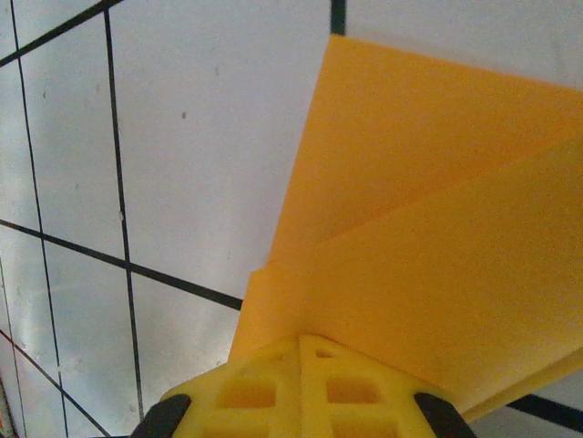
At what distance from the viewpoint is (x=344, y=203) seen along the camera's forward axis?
7.8 centimetres

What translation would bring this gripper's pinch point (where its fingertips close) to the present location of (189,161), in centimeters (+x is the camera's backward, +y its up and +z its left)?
(-2.0, 5.4, 3.4)

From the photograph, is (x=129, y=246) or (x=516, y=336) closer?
(x=516, y=336)

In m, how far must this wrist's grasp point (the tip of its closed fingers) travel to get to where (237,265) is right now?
0.03

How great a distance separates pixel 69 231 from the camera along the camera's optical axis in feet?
0.60

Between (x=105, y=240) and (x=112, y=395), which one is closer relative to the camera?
(x=105, y=240)

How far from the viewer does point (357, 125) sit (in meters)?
0.07

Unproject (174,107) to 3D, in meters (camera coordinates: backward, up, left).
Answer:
(-0.115, 0.037, 0.037)

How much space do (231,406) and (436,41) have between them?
3.10 inches

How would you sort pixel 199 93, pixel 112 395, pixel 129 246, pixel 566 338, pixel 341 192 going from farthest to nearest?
pixel 112 395 → pixel 129 246 → pixel 199 93 → pixel 341 192 → pixel 566 338

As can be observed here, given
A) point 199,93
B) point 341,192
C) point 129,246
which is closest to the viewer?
point 341,192

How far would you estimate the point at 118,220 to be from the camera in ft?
0.49

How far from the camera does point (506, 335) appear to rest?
61 mm

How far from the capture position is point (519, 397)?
0.208 feet

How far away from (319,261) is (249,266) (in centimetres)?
2.8

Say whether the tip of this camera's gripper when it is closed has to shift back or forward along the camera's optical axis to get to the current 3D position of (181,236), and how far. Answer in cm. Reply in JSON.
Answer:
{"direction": "forward", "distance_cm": 2.9}

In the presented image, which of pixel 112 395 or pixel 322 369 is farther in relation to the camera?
pixel 112 395

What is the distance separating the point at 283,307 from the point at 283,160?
0.04m

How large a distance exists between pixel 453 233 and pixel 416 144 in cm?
1.8

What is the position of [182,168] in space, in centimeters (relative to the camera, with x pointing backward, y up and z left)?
(-11.6, 1.8, 3.5)

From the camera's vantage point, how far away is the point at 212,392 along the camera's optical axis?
0.211 ft

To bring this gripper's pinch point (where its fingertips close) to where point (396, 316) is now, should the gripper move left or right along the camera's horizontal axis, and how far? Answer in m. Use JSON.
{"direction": "right", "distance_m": 0.019}

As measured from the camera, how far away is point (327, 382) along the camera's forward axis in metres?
0.07

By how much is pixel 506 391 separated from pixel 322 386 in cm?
3.3

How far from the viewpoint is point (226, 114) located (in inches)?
3.95

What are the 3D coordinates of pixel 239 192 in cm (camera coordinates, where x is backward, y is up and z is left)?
(-10.2, 0.9, 1.5)

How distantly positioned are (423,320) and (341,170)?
0.04 m
